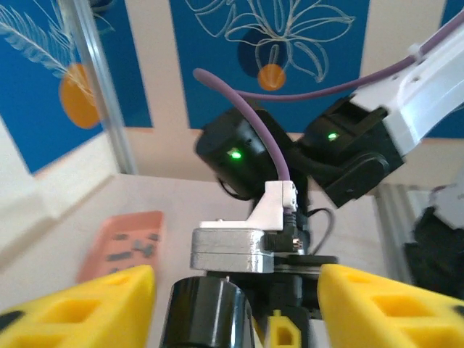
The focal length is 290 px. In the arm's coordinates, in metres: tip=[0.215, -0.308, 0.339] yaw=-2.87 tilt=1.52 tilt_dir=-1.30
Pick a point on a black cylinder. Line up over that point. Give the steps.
Black cylinder: pixel (204, 326)
Where the gripper would land: below the image
Offset right in the image ~ -0.011 m
Offset up in the image ~ -0.010 m (measured parallel to the ground, though from here the point appears above the landing spot)
Image right, in the arm's axes = (cos(yaw), sin(yaw)) = (cos(-2.87), sin(-2.87)) = (-0.963, -0.268)
Image up, in the arm's axes = (-sin(yaw), cos(yaw)) = (0.268, -0.963)
Move = offset right * image right + offset up * image up = -0.011 * (-0.963, -0.268) + (-0.010) * (0.268, -0.963) = (0.008, 0.013) m
Target = tip + move = (0.215, -0.308) + (0.008, 0.013) = (0.223, -0.295) m
Distance to move = sqrt(0.008**2 + 0.013**2) = 0.015 m
Already lined up (within 0.02 m)? 0.015 < 0.02, so yes
